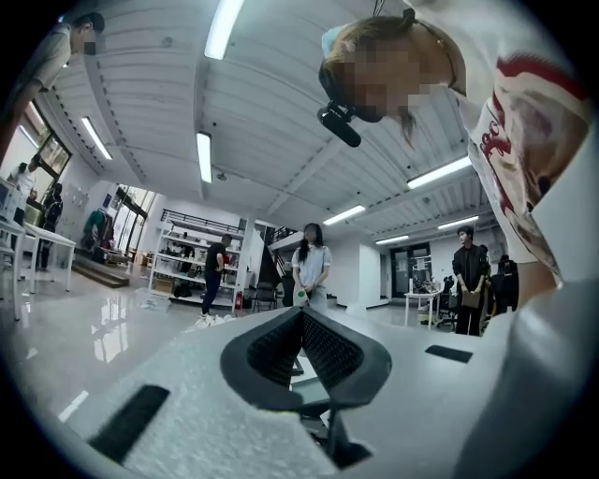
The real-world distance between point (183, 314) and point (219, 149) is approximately 3.1 metres.
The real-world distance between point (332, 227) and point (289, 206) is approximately 1.8 metres.
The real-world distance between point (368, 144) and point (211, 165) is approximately 2.5 metres.
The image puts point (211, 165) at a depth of 2.0 metres.
